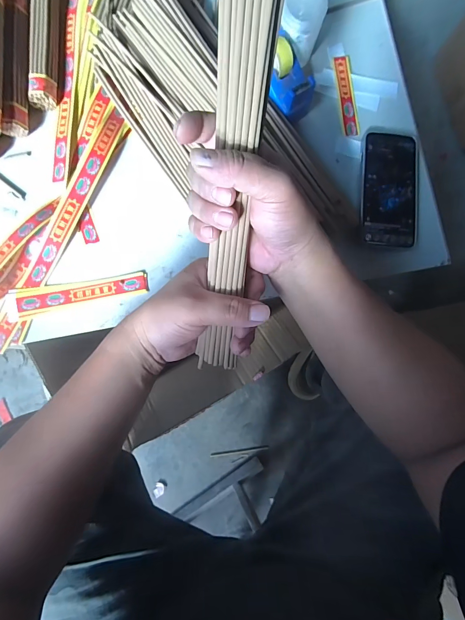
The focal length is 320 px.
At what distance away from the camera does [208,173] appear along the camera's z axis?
21.2cm

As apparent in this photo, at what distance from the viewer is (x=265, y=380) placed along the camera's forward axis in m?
0.829

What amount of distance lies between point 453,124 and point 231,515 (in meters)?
1.230

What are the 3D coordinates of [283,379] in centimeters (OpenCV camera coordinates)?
(13.5, 18.3, 83.7)

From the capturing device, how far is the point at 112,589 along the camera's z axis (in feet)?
1.066

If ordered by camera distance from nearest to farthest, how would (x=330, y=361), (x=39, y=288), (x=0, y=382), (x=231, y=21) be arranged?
(x=231, y=21) < (x=330, y=361) < (x=39, y=288) < (x=0, y=382)

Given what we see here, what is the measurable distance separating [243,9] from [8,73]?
0.342m

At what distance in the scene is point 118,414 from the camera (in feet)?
0.917

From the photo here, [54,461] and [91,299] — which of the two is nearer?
[54,461]

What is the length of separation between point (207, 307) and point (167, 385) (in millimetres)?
356

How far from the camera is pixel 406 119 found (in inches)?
17.59

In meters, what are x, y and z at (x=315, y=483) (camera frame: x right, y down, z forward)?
(0.108, 0.225, 0.412)

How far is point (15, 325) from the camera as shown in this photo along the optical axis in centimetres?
37.3

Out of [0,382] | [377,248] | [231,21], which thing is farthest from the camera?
[0,382]

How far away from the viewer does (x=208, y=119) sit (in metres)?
0.237

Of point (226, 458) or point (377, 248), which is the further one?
point (226, 458)

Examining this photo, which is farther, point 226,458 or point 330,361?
point 226,458

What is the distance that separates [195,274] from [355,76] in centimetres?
39.7

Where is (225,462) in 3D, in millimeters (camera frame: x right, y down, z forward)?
(-17, 382, 798)

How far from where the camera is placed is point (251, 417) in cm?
81.2

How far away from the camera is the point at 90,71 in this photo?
40.7 centimetres

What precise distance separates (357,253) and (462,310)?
603 millimetres

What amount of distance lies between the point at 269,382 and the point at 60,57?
2.411 ft
